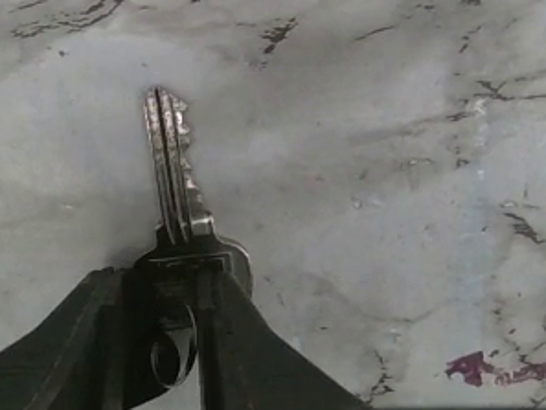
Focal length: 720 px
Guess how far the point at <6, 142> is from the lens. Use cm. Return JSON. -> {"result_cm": 13.7}
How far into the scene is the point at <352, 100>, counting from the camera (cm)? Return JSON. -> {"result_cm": 13.8}
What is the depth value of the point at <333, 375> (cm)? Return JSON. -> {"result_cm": 16.3}
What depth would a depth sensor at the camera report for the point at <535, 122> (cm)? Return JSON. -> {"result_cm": 14.2}
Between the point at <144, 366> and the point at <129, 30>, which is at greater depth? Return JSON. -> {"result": "point at <144, 366>"}
